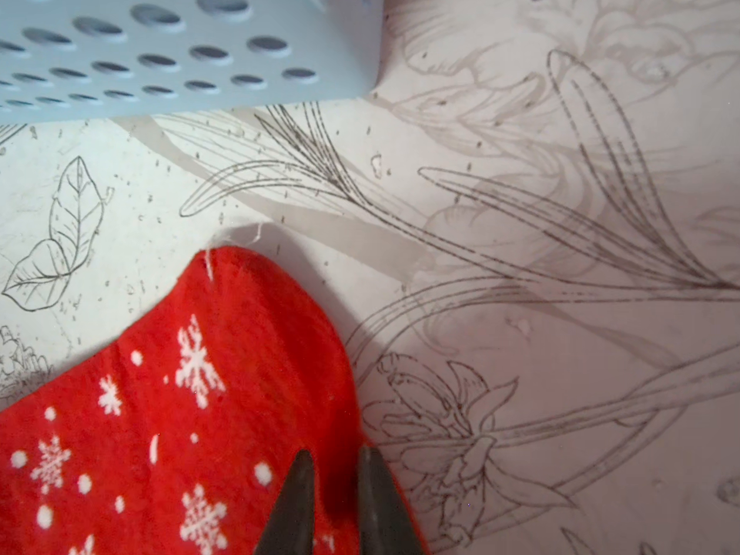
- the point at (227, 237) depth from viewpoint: 126 millimetres
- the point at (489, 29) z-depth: 105 millimetres
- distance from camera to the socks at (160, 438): 116 millimetres
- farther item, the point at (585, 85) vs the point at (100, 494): the point at (100, 494)
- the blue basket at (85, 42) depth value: 77 millimetres
